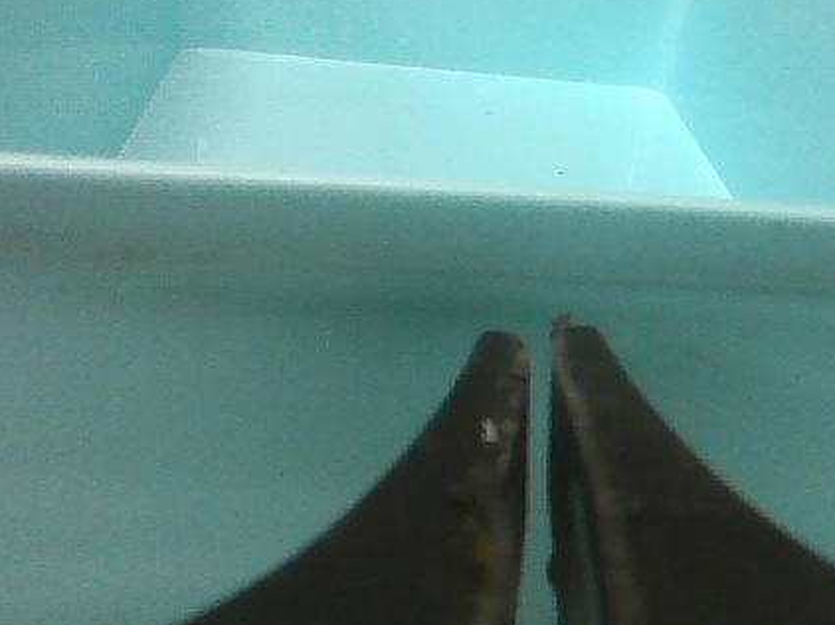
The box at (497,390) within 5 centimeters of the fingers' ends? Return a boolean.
True
